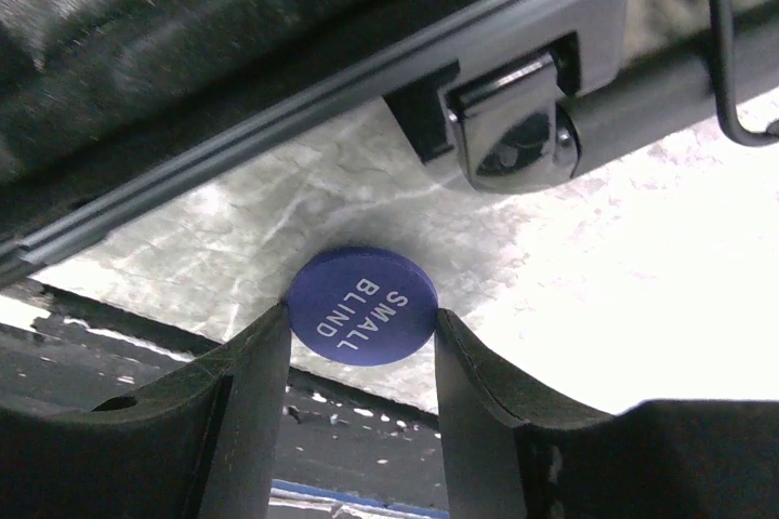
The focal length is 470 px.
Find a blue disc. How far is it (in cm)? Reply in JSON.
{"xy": [360, 297], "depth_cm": 14.4}
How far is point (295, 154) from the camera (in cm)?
12.0
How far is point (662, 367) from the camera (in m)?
0.208
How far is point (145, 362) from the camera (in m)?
0.155
